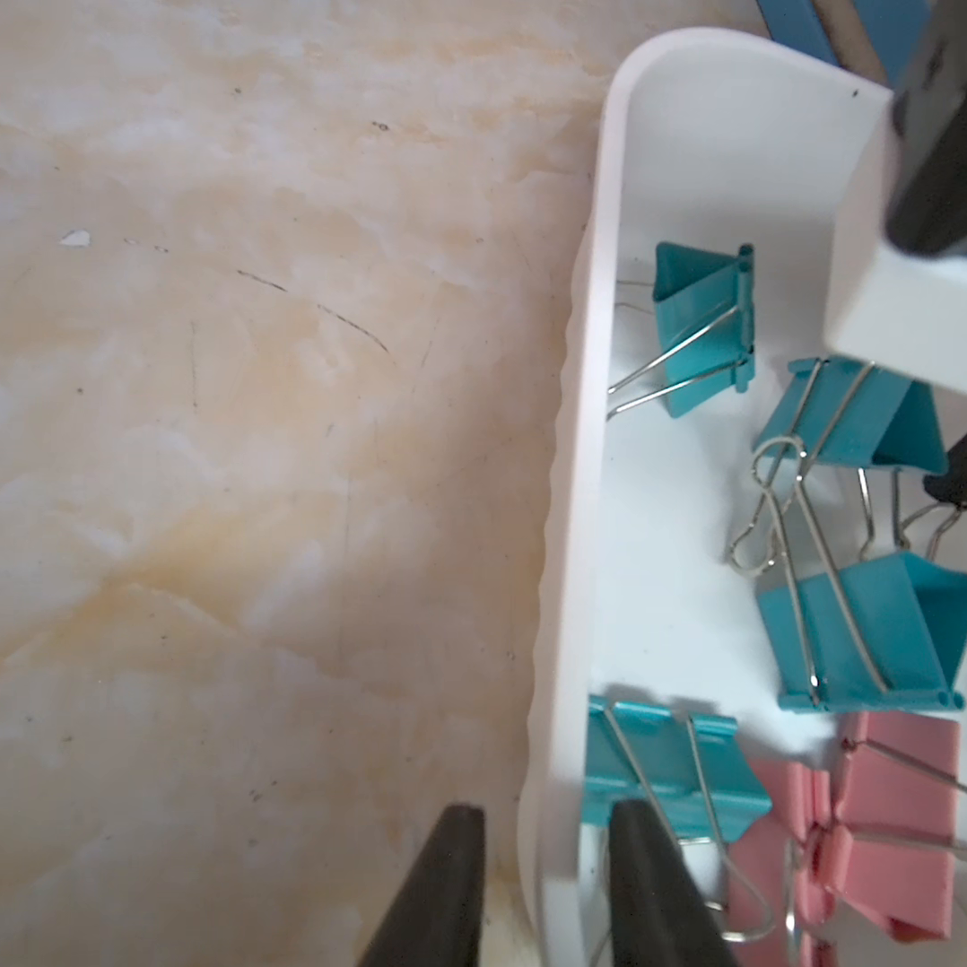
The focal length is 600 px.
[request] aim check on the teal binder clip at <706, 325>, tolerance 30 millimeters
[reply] no
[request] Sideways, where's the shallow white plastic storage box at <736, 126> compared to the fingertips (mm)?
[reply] right 63 millimeters
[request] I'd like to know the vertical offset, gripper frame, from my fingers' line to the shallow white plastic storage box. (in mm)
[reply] up 99 millimeters
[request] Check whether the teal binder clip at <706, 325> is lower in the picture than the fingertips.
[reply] no
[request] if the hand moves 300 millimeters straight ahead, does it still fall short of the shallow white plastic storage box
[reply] no
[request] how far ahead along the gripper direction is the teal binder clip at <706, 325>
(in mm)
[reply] ~103 millimeters
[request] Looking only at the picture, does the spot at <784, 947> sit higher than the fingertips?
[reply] no
